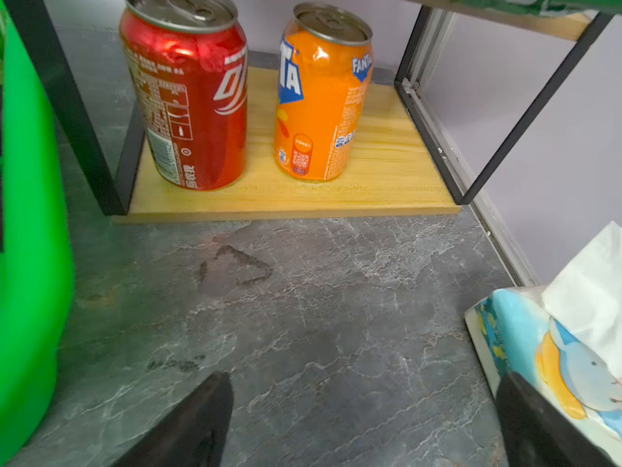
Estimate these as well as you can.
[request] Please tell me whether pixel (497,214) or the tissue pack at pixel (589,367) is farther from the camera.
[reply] pixel (497,214)
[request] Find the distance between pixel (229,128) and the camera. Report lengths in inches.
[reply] 8.4 inches
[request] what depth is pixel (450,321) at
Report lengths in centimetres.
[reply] 23.3 centimetres
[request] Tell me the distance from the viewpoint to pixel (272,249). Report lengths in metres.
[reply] 0.248 metres
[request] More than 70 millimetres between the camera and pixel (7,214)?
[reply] yes
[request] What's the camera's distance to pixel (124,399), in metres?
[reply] 0.187 metres
